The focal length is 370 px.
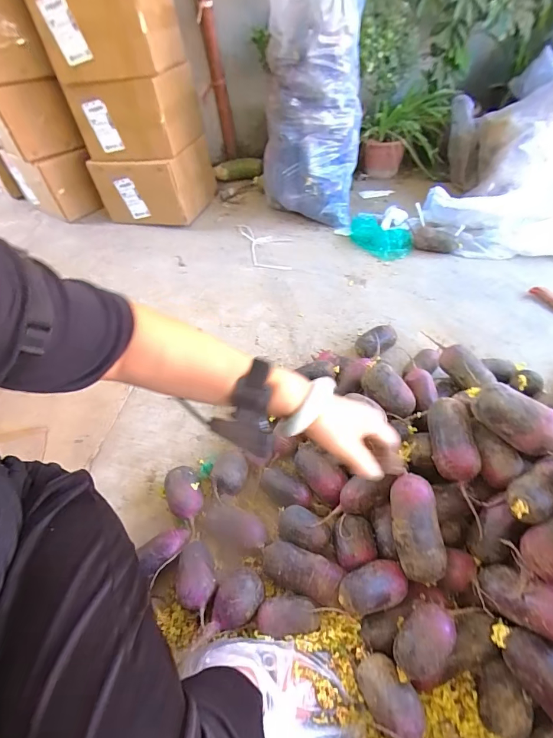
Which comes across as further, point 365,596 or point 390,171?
point 390,171

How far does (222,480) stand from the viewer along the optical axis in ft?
2.185

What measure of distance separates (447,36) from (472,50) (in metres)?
0.106

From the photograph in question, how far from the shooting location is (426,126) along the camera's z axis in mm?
1439

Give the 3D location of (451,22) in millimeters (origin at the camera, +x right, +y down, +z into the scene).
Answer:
(594, -1141, 1303)

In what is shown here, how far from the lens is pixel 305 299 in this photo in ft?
3.537

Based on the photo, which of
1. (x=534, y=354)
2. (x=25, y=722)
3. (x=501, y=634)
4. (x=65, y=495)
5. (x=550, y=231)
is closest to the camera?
(x=25, y=722)

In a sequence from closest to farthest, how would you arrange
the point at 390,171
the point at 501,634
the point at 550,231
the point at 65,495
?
the point at 65,495
the point at 501,634
the point at 550,231
the point at 390,171

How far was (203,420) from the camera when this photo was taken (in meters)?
0.399

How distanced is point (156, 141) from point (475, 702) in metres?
1.644

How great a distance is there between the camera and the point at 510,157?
3.891 feet

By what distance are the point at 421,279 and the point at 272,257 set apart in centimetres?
48.5

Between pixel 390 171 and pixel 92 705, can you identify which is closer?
pixel 92 705

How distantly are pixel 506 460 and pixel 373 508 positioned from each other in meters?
0.218

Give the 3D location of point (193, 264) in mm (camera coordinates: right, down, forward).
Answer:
(-266, -333, 1291)

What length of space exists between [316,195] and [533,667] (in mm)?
1321

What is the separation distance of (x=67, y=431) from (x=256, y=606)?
56.9 cm

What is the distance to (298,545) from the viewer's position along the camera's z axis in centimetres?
57.6

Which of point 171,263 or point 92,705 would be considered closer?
point 92,705

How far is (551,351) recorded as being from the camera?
84.8cm

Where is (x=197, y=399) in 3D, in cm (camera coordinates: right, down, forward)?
(-7.9, 3.6, 38.1)

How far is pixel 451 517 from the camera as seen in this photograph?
1.782ft

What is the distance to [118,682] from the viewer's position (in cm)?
21.2
